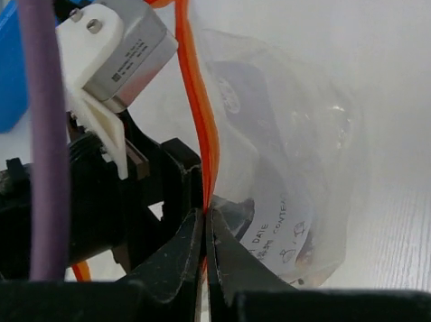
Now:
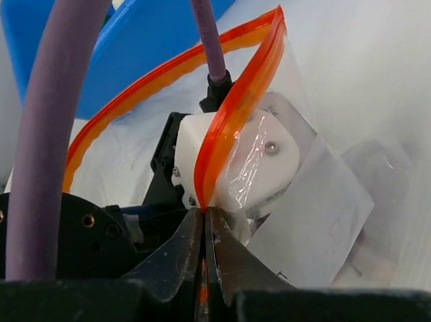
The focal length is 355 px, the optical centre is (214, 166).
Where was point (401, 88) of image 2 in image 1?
[248, 74]
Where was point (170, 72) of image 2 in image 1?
hidden
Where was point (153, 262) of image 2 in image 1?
on the gripper
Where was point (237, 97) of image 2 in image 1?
moved
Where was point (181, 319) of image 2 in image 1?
on the gripper
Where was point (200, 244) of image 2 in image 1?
on the gripper
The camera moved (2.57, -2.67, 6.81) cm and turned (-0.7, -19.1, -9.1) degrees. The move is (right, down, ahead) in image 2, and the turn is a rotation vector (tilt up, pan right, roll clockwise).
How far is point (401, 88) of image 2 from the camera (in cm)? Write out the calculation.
Match in image 1: (248, 74)
Lens distortion: small
With the camera's turn undone = (248, 74) rotated by (0.7, 19.1, 9.1) degrees = (393, 77)
Shift in y = 77 - 88 = -11 px
Pixels from centre = 77 - 166 = -89 px
Depth = (focal length × move down - pixels from centre × move ahead) / shift = (355 × (-2.67) - (-89) × 6.81) / (-11) = (-947.85 - (-606.09)) / (-11) = -341.76 / (-11) = 31.1 cm
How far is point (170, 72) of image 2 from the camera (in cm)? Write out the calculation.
Match in image 1: hidden, so can't triangulate
Estimated depth ≈ 17.5 cm
